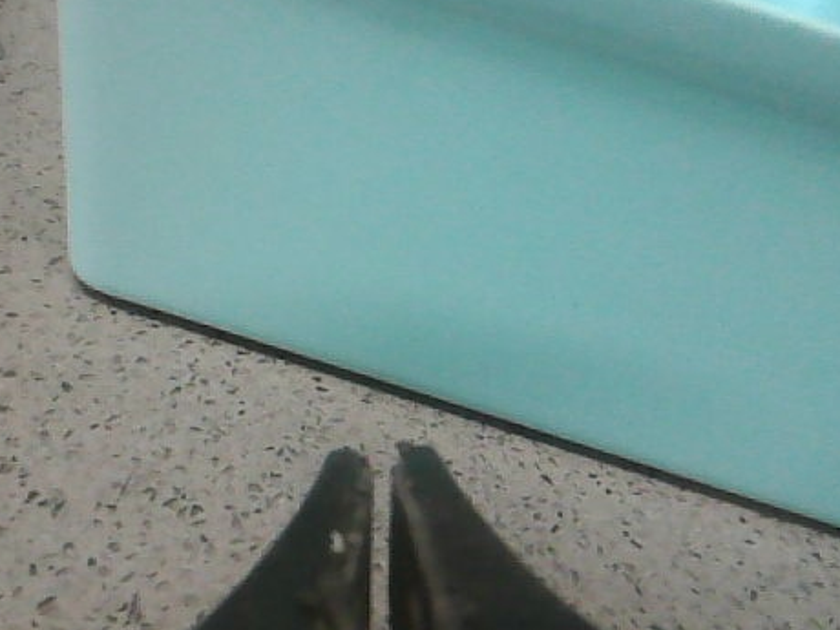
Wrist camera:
how far till the fingertips are even with the blue box @ (528,229)
[millimeters] Number only.
64
For alignment with the blue box @ (528,229), is a rightward move of the end effector required? True or false?
True
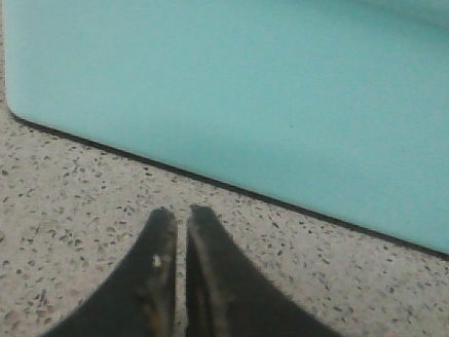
how far till the fingertips are even with the box @ (262,84)
[millimeters] Number only.
64
For alignment with the box @ (262,84), is a rightward move of the end effector required? True or false?
True
